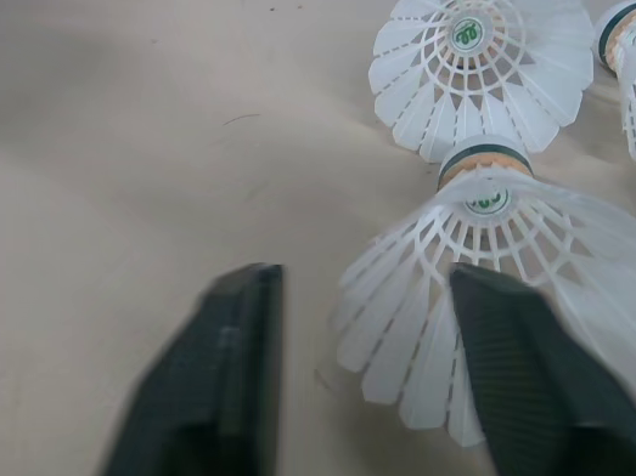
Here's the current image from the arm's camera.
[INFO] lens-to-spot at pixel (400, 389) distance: 9.7 centimetres.
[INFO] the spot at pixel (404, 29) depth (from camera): 16.3 centimetres.
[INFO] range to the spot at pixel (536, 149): 15.4 centimetres.
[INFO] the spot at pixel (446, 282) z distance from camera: 11.4 centimetres.
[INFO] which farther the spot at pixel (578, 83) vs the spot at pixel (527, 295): The spot at pixel (578, 83).
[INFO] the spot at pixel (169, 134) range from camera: 15.6 centimetres.
